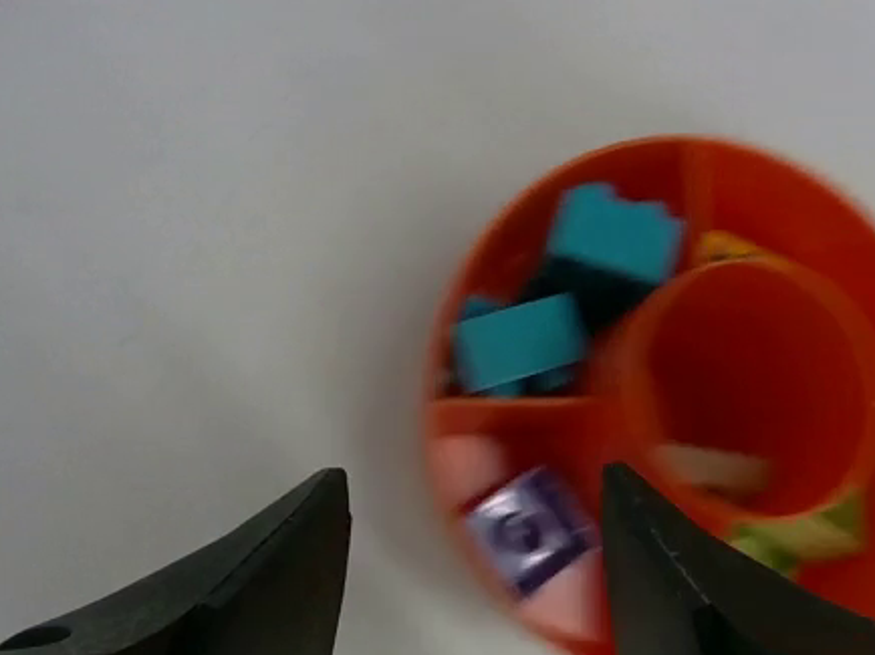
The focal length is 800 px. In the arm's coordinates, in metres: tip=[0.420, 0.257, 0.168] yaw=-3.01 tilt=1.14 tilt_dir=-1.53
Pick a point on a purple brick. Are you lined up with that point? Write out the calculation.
Purple brick: at (531, 527)
Spot straight below the gripper: (410, 533)
Error right in the image ≈ 0.026 m
Error up in the image ≈ -0.003 m
Image right, in the arm's axes = (cos(yaw), sin(yaw)) = (cos(-3.01), sin(-3.01)) = (-0.991, -0.131)
Image up, in the arm's axes = (-sin(yaw), cos(yaw)) = (0.131, -0.991)
Move = error right · image right + error up · image up = 0.026 · (-0.991, -0.131) + (-0.003) · (0.131, -0.991) = (-0.026, 0.000) m
New position = tip + move = (0.420, 0.257) + (-0.026, 0.000) = (0.394, 0.257) m
Length of the move = √((-0.026)² + 0.000²) = 0.026 m
Lined up (within 0.02 m)? 0.026 ≥ 0.02, so no
